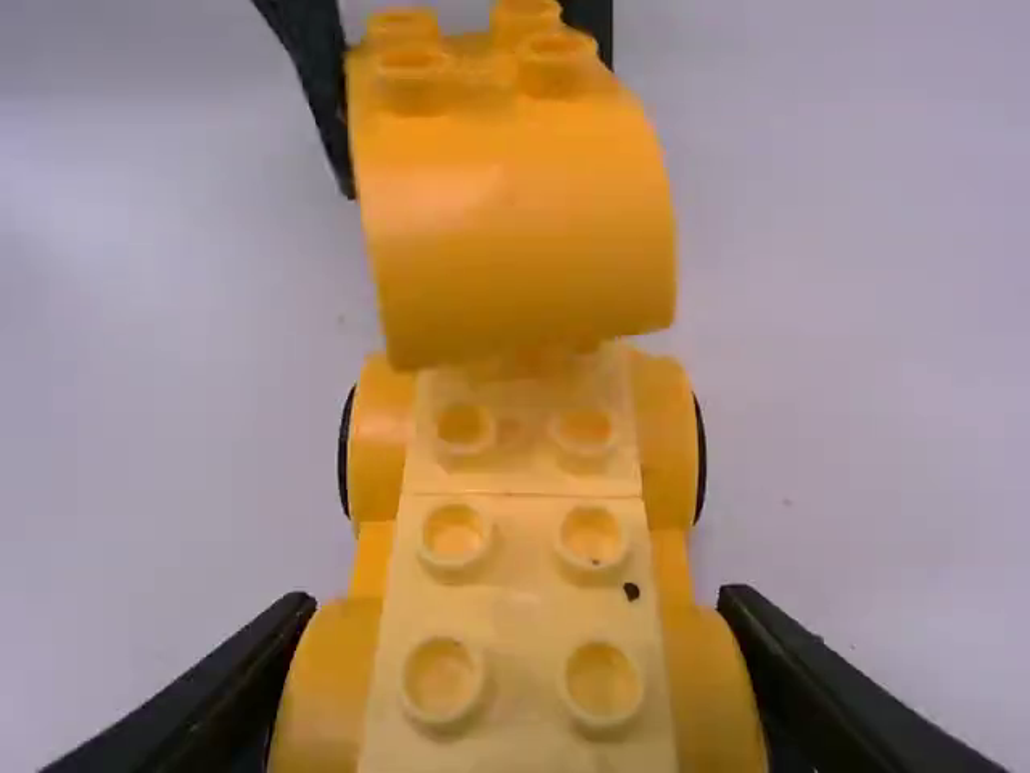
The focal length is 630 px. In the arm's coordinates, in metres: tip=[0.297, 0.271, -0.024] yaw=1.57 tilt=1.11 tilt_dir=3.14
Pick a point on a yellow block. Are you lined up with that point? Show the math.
Yellow block: at (512, 186)
Where the gripper would land if it went straight down: (521, 625)
Error right in the picture ~ 0.000 m
Error up in the picture ~ 0.025 m
Picture right, in the arm's axes = (cos(yaw), sin(yaw)) = (cos(1.57), sin(1.57)) = (0.001, 1.000)
Picture up, in the arm's axes = (-sin(yaw), cos(yaw)) = (-1.000, 0.001)
Move = error right * picture right + error up * picture up = 0.000 * (0.001, 1.000) + 0.025 * (-1.000, 0.001) = (-0.025, 0.000) m
Goal = tip + move = (0.297, 0.271) + (-0.025, 0.000) = (0.272, 0.271) m
Length of the move = sqrt((-0.025)**2 + 0.000**2) = 0.025 m
Lined up (within 0.02 m)? 0.025 >= 0.02, so no
